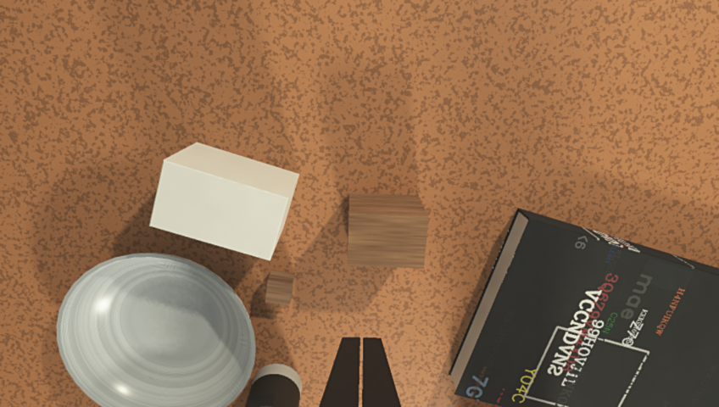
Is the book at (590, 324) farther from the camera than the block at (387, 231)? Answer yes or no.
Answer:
Yes.
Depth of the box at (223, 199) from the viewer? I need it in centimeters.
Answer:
Roughly 32.5cm.
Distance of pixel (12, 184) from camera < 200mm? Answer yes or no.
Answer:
No.
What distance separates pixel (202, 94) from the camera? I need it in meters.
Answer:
Roughly 0.377m.
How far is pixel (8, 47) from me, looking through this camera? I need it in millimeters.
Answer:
Roughly 365mm.
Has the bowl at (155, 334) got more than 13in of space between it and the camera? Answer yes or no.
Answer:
Yes.
